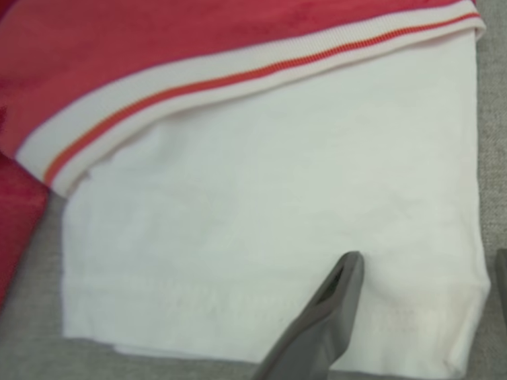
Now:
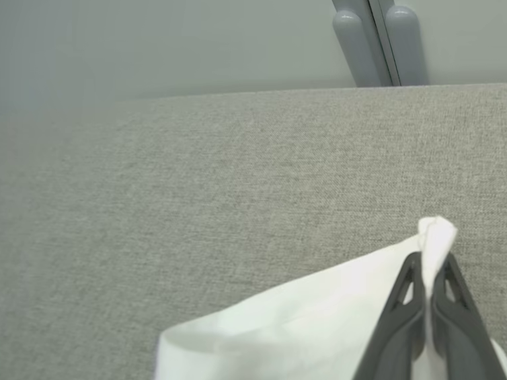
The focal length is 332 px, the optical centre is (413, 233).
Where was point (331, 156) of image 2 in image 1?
out of view
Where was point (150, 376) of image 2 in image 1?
out of view
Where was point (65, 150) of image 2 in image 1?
out of view
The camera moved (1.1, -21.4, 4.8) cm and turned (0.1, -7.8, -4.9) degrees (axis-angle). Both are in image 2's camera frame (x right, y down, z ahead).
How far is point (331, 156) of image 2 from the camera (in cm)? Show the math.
Match in image 1: out of view, so can't triangulate
Depth ≈ 17.6 cm
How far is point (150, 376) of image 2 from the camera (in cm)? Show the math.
Match in image 1: out of view, so can't triangulate
Depth ≈ 13.2 cm
